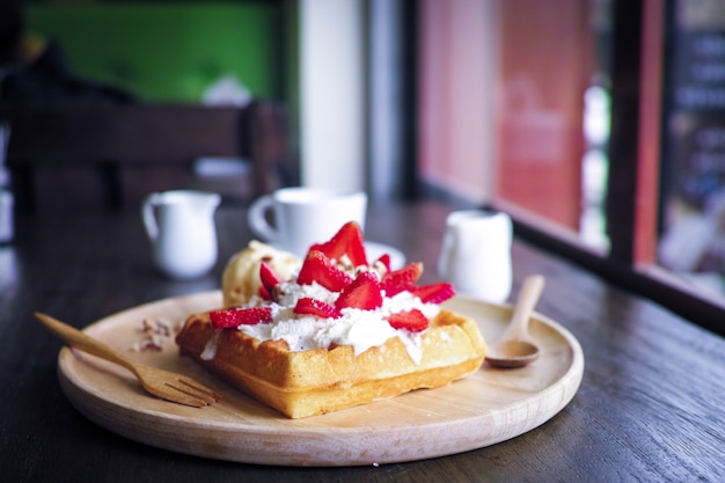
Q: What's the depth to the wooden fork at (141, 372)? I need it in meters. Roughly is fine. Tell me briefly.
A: It's about 0.68 meters away.
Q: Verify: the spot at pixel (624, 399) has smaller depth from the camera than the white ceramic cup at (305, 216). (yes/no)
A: Yes
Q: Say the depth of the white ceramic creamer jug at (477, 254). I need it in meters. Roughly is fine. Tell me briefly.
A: I'd say 0.90 meters.
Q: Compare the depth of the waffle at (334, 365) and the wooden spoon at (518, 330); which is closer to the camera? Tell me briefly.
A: The waffle, by the look of it.
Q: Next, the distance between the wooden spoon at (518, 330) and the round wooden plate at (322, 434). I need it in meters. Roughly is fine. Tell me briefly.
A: Estimated: 0.20 meters.
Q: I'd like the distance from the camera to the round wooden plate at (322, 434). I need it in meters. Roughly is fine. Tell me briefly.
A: Estimated at 0.61 meters.
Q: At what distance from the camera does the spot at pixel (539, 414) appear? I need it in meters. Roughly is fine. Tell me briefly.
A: It's roughly 0.65 meters from the lens.
